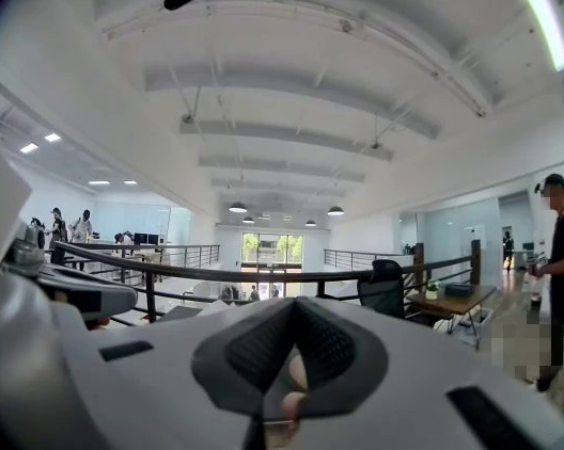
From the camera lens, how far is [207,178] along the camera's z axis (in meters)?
5.241

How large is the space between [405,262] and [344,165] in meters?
3.075

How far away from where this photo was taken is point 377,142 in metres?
2.200

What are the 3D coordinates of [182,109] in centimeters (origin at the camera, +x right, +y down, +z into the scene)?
(-201.2, -221.6, 247.6)

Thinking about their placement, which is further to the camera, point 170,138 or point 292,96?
point 170,138

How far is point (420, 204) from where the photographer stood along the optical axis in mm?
2993

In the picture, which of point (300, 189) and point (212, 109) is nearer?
point (212, 109)

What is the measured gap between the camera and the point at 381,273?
105.9 cm

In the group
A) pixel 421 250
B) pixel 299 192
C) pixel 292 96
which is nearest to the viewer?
pixel 292 96

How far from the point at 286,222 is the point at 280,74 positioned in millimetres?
5850

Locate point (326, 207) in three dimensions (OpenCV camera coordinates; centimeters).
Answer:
(199.7, -78.9, 704.3)

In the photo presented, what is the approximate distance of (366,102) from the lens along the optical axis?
6.906 feet

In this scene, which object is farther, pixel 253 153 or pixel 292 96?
pixel 253 153

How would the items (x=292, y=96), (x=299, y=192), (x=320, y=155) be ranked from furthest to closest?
(x=299, y=192) > (x=320, y=155) > (x=292, y=96)

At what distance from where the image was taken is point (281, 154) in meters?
4.279

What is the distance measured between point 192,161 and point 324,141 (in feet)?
11.899

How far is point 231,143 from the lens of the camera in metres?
3.724

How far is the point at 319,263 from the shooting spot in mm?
7032

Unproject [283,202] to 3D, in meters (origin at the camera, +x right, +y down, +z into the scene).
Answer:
(0.063, -1.001, 6.976)

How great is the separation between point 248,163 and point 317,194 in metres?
2.853

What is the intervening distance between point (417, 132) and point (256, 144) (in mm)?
3716

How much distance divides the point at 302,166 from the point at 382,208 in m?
2.787

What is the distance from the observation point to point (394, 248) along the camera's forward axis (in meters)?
4.053
